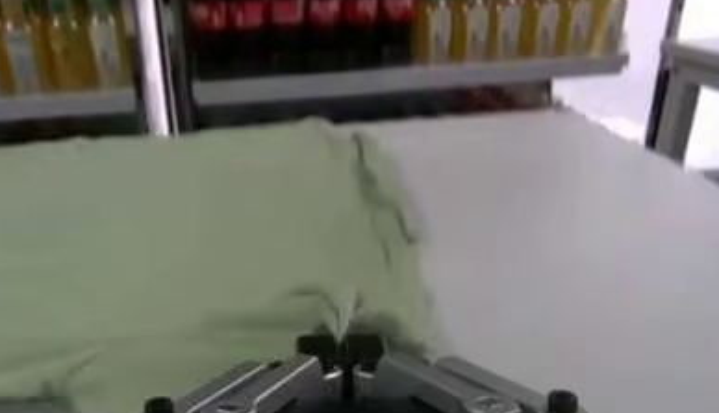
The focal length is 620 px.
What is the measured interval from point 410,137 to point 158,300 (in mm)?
345

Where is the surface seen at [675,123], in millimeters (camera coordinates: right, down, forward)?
(575, -152, 1152)

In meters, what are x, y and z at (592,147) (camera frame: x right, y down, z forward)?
(0.222, -0.057, 0.602)

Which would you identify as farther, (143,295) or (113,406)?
(143,295)

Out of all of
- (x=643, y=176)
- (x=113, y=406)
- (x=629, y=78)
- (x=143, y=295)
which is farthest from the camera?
(x=629, y=78)

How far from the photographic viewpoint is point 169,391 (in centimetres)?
28.7

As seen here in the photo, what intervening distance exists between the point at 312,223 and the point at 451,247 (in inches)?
4.00

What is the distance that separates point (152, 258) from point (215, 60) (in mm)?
795

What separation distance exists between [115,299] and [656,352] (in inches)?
11.93

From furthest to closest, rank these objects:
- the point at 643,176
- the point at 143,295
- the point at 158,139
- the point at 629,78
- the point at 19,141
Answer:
the point at 629,78 → the point at 19,141 → the point at 158,139 → the point at 643,176 → the point at 143,295

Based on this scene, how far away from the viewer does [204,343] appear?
0.32 metres

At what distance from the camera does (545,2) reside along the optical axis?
3.974ft

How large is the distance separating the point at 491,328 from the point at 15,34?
101.8 cm

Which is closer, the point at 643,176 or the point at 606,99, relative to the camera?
the point at 643,176

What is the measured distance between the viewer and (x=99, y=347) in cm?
31.8

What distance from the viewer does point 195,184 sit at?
51.6 centimetres

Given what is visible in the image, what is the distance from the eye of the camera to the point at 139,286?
0.37 meters

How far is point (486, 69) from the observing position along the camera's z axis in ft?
3.97

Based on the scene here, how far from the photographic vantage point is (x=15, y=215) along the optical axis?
460 millimetres

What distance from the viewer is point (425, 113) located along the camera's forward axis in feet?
4.72

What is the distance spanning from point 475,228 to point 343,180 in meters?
0.13

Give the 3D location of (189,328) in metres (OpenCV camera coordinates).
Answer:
(-0.094, 0.067, 0.333)

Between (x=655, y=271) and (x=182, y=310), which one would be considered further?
(x=655, y=271)
